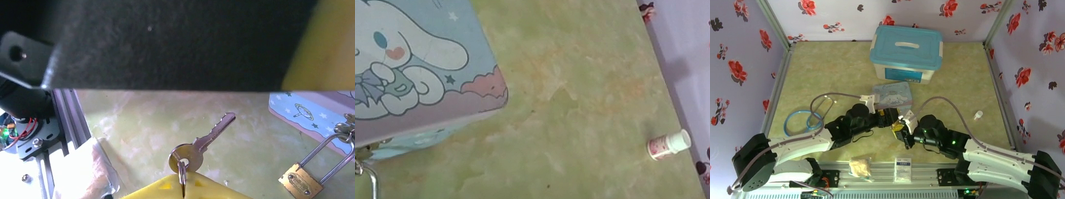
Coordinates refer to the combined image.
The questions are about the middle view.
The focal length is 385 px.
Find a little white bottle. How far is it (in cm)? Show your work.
Location: (668, 144)
Endpoints: (648, 152), (690, 137)
Span in pixels = √((690 - 648)² + (152 - 137)²) = 45 px
Real span ≈ 5.8 cm
Distance from the camera = focal length × real span / span in pixels = 385 × 5.8 / 45 = 49.6 cm
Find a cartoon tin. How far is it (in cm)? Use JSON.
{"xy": [366, 36], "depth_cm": 17.3}
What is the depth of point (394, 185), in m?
0.236
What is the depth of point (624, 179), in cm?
44.4
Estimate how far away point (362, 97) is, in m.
0.162
